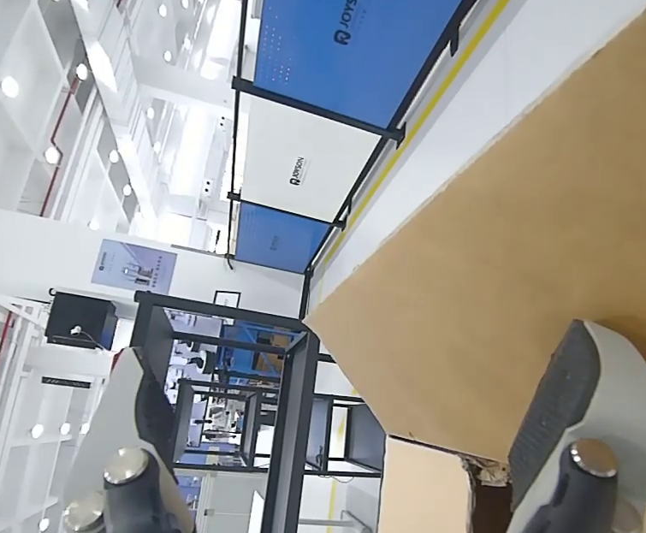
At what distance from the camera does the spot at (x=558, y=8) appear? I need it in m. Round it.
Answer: approximately 1.49 m
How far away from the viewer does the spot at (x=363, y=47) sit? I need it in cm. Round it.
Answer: approximately 242 cm
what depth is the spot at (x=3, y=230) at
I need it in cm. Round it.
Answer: approximately 360 cm
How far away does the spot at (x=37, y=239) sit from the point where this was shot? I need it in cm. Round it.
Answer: approximately 361 cm
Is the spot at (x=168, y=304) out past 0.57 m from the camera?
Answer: yep
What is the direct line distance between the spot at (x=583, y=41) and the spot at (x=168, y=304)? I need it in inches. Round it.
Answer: approximately 60 in
